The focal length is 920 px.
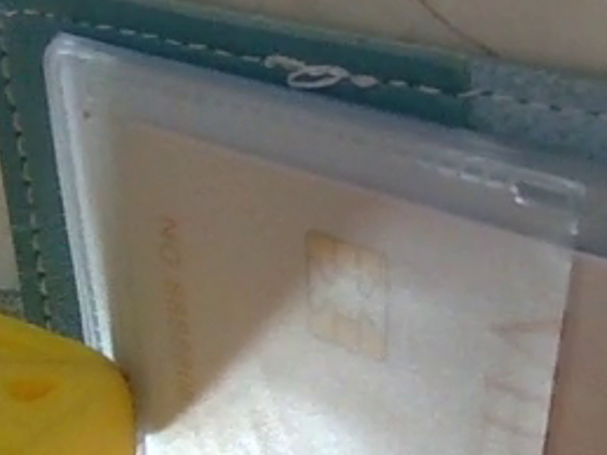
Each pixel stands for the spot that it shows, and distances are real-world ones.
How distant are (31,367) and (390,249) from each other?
1.75 inches

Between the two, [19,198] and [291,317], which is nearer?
[291,317]

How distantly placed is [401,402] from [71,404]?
1.40 inches

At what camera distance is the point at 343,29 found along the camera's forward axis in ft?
0.28

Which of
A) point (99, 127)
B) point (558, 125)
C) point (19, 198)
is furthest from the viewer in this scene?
point (19, 198)

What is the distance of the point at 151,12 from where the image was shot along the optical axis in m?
0.09

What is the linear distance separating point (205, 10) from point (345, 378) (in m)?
0.04

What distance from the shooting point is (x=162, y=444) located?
4.28 inches

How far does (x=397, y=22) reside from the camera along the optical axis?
8.2 centimetres

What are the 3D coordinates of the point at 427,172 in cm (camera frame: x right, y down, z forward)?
(1.0, -0.4, 7.5)

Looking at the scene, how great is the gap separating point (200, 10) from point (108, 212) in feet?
0.08

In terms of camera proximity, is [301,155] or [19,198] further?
[19,198]

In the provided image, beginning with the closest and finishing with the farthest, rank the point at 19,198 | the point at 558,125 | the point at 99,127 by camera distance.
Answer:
1. the point at 558,125
2. the point at 99,127
3. the point at 19,198

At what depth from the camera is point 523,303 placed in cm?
7.3

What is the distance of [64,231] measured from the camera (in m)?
0.11

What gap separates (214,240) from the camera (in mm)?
92

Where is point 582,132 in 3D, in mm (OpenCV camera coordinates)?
(22, -8, 71)

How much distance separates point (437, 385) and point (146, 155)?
0.119 ft

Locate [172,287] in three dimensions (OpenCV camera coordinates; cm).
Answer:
(-1.3, 0.6, 9.8)

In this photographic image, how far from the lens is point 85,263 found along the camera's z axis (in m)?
0.11

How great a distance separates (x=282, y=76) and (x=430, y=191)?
1.9cm

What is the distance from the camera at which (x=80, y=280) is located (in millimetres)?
110
